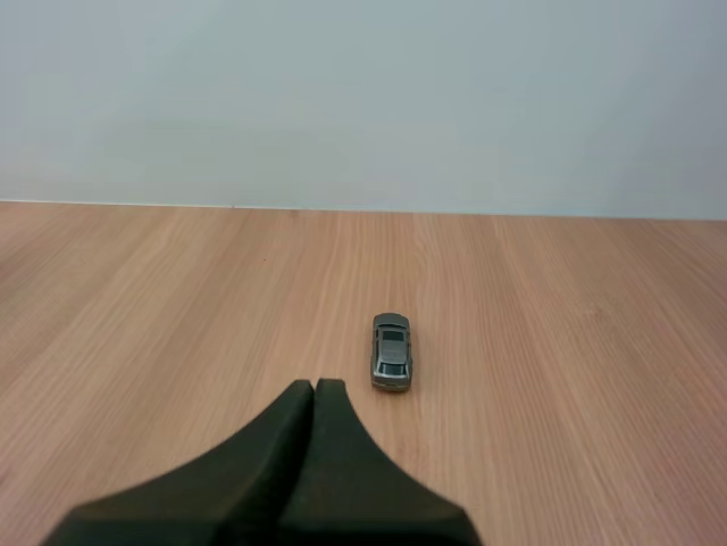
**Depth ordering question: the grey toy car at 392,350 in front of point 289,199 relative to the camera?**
Yes.

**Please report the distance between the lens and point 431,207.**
Point 431,207 sits about 47.8 centimetres away.

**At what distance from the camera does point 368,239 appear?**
It's roughly 42.8 centimetres from the lens.

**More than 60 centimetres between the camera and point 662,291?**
No.

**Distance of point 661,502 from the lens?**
Somewhere near 22.1 centimetres.

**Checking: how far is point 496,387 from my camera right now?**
It's roughly 28.0 centimetres from the lens.

